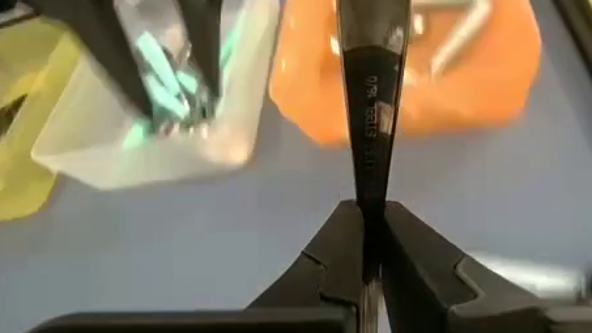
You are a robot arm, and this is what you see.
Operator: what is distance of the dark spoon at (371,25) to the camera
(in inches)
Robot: 3.4 in
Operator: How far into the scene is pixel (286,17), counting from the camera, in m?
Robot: 0.379 m
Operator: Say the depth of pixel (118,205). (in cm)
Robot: 41.8 cm
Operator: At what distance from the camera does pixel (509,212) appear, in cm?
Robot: 26.4 cm
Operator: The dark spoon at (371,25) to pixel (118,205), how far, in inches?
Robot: 15.1 in
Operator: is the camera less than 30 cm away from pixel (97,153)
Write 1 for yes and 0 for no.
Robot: 0
